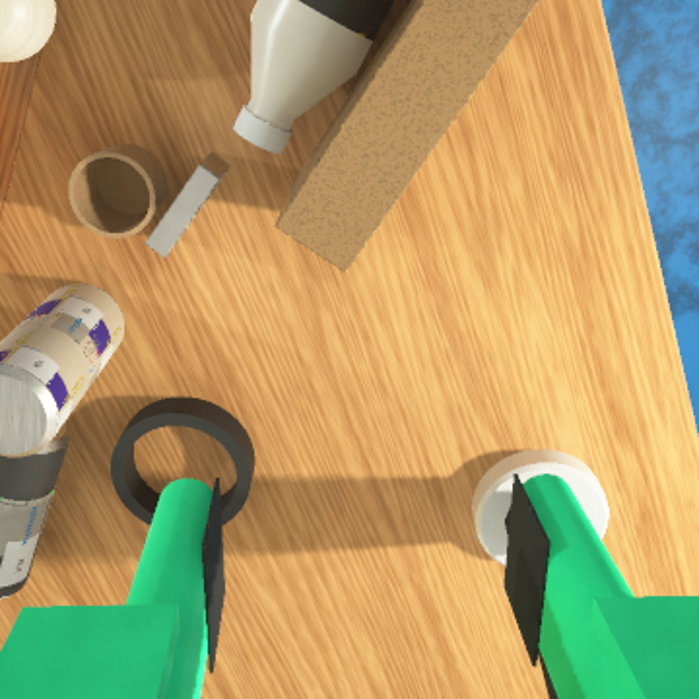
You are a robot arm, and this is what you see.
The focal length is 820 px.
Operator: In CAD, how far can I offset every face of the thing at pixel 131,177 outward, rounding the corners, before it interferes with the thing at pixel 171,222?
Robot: 0.5 centimeters.
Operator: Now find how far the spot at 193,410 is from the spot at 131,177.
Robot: 15.3 centimeters.
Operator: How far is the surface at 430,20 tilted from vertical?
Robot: 90 degrees.
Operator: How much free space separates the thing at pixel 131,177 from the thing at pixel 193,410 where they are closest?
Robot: 12.2 centimeters.
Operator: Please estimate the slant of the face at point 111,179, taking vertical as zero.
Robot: 90 degrees.
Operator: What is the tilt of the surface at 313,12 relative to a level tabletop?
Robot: 3 degrees.
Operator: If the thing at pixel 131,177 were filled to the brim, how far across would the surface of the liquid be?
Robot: 4.3 centimeters.
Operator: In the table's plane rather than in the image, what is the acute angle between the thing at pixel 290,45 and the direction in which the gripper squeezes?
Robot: 62 degrees.
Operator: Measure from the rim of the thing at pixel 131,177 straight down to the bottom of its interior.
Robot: 3.6 centimeters.
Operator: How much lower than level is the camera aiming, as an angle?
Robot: 67 degrees.
